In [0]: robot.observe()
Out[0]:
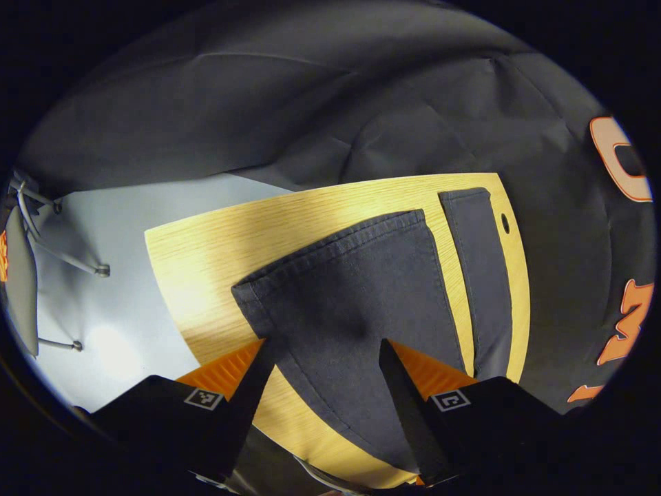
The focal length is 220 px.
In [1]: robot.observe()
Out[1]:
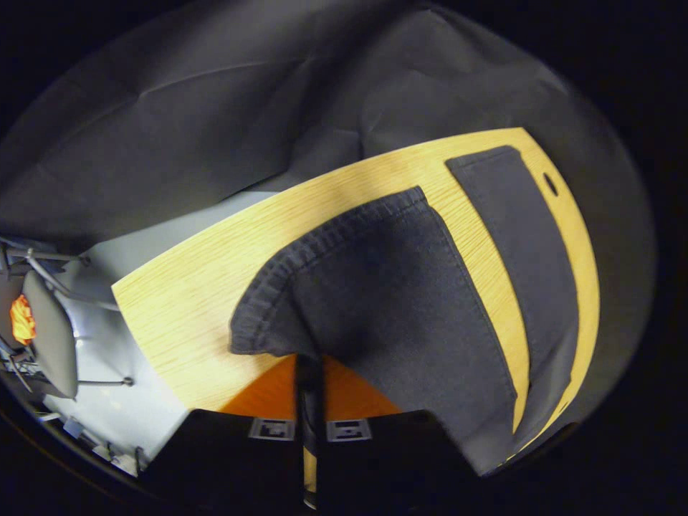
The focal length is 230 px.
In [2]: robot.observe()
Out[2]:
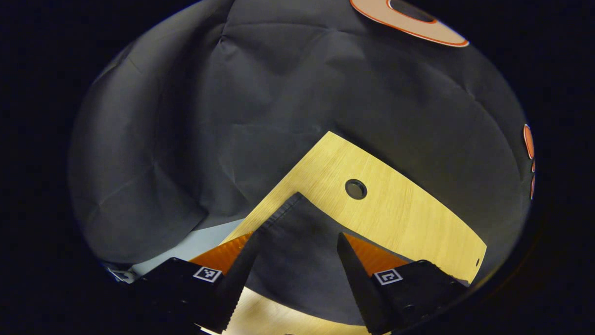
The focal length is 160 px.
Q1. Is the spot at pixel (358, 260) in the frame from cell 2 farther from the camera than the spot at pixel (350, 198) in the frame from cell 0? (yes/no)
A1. no

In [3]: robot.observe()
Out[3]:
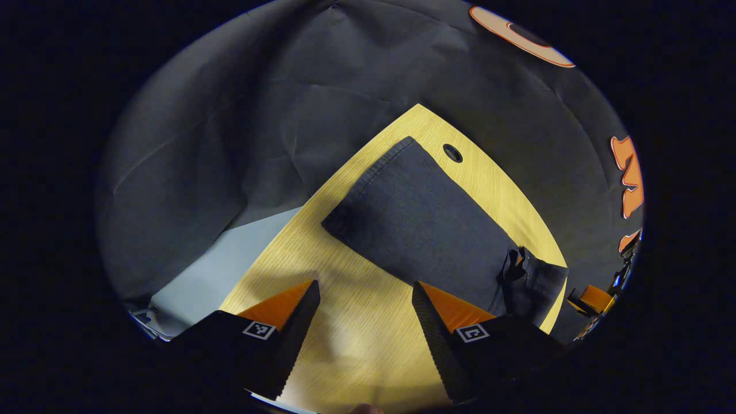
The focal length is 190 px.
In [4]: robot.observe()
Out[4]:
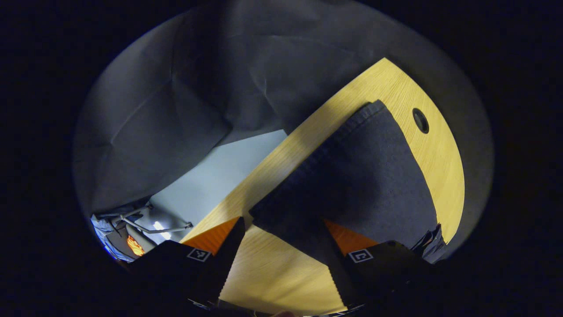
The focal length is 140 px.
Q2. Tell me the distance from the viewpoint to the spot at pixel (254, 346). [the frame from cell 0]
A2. 11.8 centimetres

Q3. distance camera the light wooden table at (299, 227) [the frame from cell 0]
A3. 15.7 centimetres

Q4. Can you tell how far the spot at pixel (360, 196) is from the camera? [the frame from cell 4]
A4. 12.3 centimetres

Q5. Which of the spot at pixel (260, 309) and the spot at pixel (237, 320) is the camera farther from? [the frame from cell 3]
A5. the spot at pixel (260, 309)

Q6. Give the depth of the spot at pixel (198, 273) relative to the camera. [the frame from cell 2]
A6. 5.7 centimetres

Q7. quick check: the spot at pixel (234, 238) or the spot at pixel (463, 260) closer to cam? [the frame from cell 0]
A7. the spot at pixel (234, 238)

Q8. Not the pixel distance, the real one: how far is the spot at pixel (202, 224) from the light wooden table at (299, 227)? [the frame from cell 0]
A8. 6.9 centimetres

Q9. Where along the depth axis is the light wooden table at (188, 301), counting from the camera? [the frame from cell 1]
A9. 11.7 centimetres

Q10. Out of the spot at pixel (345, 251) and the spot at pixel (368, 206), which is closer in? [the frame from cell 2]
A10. the spot at pixel (345, 251)

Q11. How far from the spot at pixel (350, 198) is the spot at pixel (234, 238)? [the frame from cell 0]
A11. 10.3 centimetres

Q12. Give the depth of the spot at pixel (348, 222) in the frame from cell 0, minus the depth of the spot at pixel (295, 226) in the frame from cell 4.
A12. 5.0 centimetres

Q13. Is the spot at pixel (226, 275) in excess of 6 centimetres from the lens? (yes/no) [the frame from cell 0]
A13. yes

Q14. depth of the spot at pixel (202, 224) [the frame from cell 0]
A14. 12.5 centimetres

